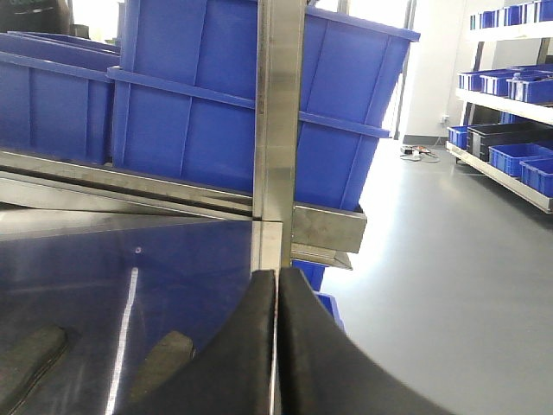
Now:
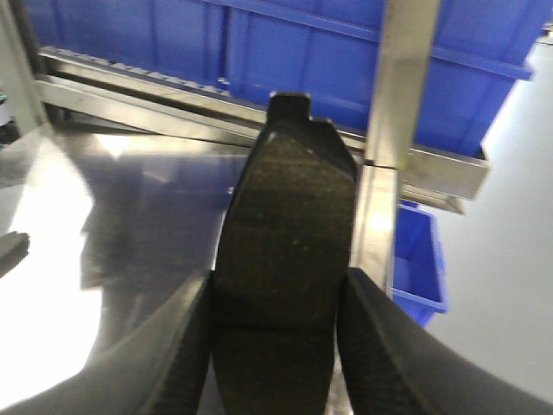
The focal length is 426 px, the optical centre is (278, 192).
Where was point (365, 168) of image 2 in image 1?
[253, 223]
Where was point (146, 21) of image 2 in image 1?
[23, 100]
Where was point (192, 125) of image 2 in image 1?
[69, 196]
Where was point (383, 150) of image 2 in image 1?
[268, 205]
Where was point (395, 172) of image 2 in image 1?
[281, 224]
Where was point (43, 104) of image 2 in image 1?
out of view
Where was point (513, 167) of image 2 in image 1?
[403, 259]
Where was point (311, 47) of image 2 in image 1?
[194, 116]
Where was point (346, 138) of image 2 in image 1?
[235, 203]
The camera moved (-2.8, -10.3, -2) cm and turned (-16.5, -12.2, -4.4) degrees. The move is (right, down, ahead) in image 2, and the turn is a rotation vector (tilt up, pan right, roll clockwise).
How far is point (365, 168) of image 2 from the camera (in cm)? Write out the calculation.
Same point in image 1: (253, 223)
Lens distortion: small
Without the rotation = (253, 223) rotated by (16.5, 12.2, 4.4) degrees = (348, 100)
Parallax in y = 100 - 168 = -68 px
Pixels from centre = 100 - 192 = -92 px
Depth = (focal length × move down - pixels from centre × move ahead) / parallax = (426 × (-10.3) - (-92) × (-2)) / (-68) = (-4387.8 - 184) / (-68) = -4571.8 / (-68) = 67.2 cm
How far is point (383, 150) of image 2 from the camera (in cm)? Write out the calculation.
Same point in image 1: (268, 205)
Lens distortion: small
Without the rotation = (268, 205) rotated by (16.5, 12.2, 4.4) degrees = (365, 81)
Parallax in y = 81 - 150 = -69 px
Pixels from centre = 81 - 192 = -111 px
Depth = (focal length × move down - pixels from centre × move ahead) / parallax = (426 × (-10.3) - (-111) × (-2)) / (-69) = (-4387.8 - 222) / (-69) = -4609.8 / (-69) = 66.8 cm
